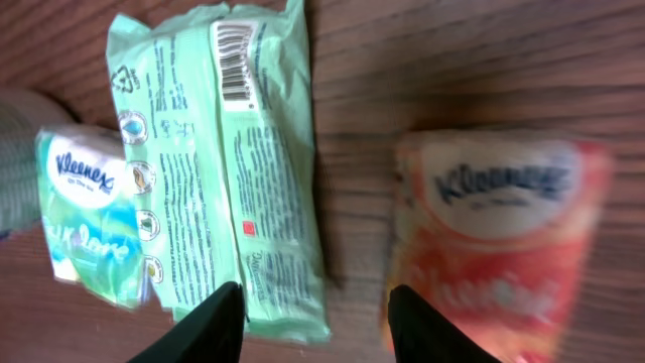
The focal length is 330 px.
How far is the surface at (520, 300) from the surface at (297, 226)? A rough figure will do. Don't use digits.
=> seventy-one millimetres
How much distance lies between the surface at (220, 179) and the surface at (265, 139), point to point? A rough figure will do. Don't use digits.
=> twenty-four millimetres
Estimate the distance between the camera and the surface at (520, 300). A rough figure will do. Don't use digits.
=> ninety-one millimetres
